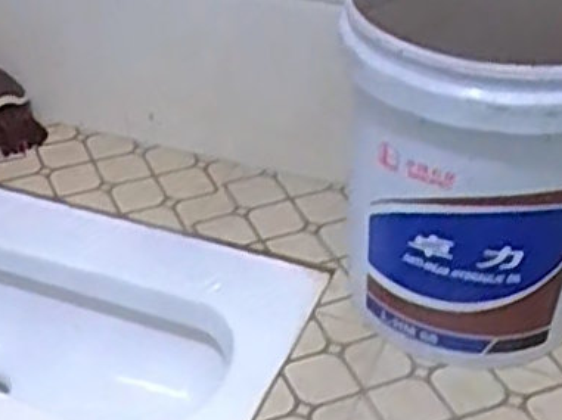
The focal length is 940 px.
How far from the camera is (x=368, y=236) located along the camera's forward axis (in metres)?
1.030

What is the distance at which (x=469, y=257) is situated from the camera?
952mm

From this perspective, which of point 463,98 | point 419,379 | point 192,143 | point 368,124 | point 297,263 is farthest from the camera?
point 192,143

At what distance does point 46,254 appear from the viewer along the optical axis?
1.264m

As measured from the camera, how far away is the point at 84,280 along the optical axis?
1249 mm

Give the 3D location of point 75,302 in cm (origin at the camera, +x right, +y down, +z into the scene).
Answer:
(-28.0, 12.7, 126.6)

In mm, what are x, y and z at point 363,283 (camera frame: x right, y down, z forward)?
(95, 85, 1094)

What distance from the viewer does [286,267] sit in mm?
1215

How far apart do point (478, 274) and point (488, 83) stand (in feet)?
0.700

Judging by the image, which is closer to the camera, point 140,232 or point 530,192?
point 530,192

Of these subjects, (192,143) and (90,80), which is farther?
(90,80)

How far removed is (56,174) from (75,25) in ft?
1.267

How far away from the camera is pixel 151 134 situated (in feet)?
4.814

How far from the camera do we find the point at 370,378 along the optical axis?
3.403ft

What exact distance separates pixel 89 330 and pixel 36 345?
0.085 m

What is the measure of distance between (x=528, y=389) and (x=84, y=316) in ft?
1.917

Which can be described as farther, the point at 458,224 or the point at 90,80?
the point at 90,80

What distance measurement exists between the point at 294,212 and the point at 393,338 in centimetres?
29.8

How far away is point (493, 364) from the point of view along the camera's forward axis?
41.07 inches

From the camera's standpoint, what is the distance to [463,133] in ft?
2.800

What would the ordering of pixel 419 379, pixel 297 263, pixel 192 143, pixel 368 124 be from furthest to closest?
pixel 192 143
pixel 297 263
pixel 419 379
pixel 368 124

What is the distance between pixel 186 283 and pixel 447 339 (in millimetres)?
357

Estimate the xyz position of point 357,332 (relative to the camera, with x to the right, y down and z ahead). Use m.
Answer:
(0.089, 0.143, 1.100)
